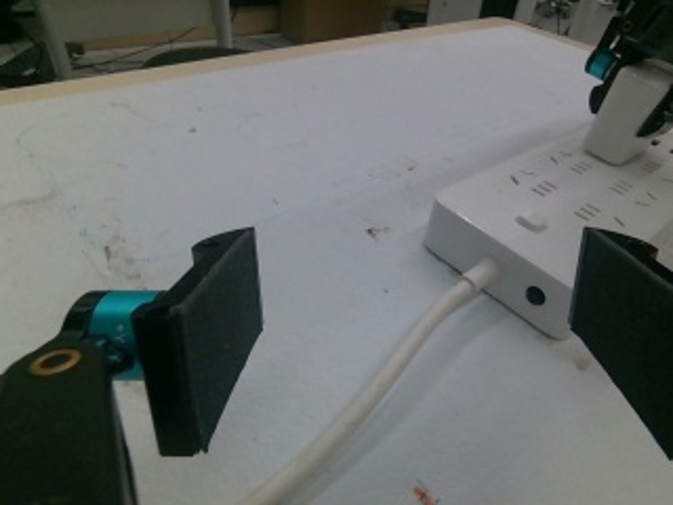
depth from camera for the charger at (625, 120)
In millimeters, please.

248 millimeters

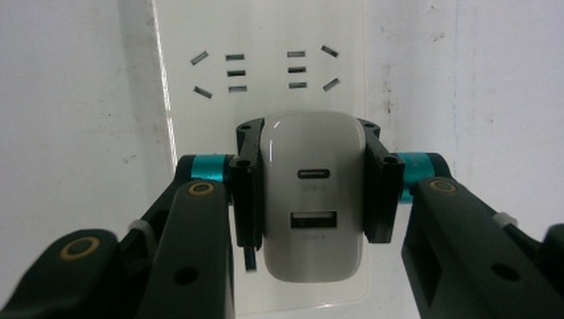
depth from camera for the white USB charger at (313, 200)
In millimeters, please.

94 millimeters

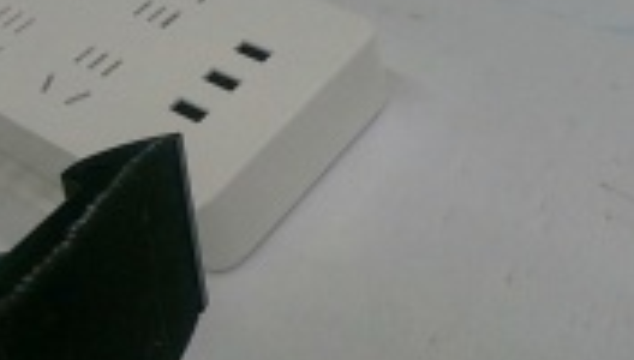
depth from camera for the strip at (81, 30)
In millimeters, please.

267 millimeters

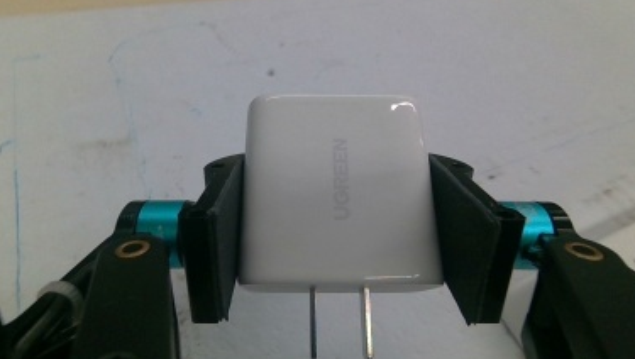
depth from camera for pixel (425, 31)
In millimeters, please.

306 millimeters

